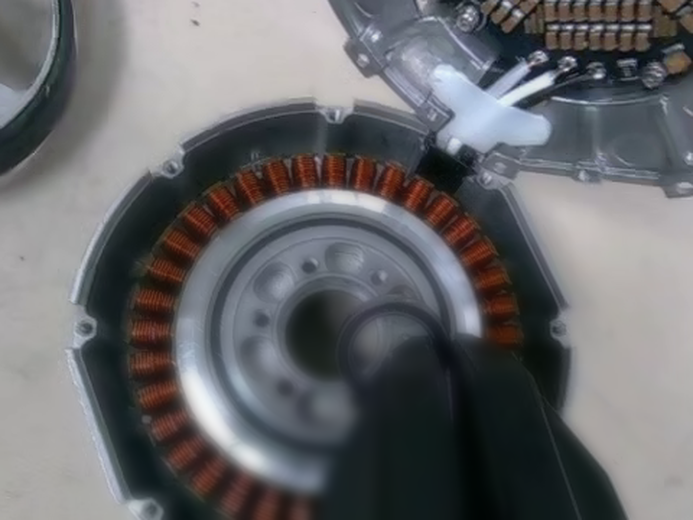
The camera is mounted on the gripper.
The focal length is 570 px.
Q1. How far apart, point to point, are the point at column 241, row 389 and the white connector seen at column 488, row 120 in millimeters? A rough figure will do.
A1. about 69 mm

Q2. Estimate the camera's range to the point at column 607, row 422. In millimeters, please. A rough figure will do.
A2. about 135 mm

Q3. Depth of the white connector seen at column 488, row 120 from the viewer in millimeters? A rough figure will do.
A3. about 109 mm

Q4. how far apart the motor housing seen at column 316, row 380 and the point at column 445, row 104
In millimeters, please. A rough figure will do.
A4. about 59 mm

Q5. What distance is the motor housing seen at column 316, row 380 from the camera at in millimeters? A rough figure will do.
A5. about 111 mm

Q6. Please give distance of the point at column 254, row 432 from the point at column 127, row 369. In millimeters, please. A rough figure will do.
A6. about 27 mm

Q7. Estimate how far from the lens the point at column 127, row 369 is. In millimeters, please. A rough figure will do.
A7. about 110 mm

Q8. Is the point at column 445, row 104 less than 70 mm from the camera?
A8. no

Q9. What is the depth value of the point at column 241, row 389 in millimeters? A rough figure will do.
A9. about 109 mm

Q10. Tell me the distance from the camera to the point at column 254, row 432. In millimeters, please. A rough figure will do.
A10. about 107 mm

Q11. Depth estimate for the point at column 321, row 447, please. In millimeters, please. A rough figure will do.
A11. about 107 mm

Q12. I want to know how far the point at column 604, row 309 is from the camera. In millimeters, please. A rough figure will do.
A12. about 143 mm

